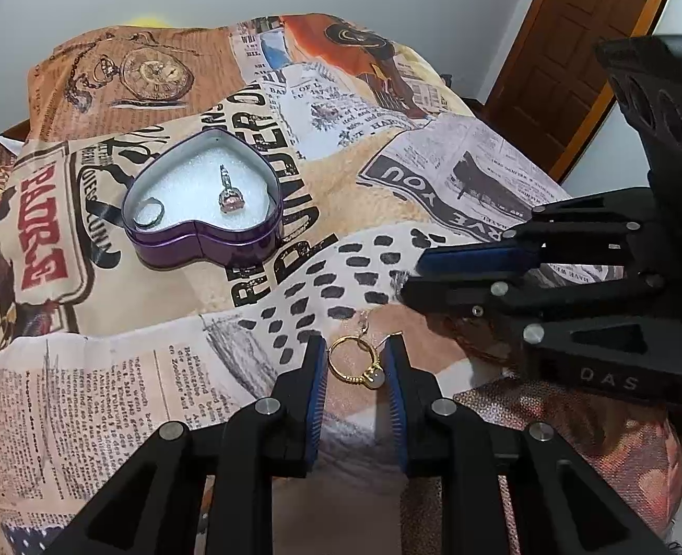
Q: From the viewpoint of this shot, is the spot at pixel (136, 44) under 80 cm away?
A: Yes.
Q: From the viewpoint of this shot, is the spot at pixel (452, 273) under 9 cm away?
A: No.
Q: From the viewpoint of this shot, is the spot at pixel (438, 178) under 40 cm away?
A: Yes.
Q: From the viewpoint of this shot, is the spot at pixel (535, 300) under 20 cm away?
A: Yes.
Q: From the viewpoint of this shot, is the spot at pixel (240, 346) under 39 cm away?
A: Yes.
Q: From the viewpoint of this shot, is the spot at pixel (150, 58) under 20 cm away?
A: No.
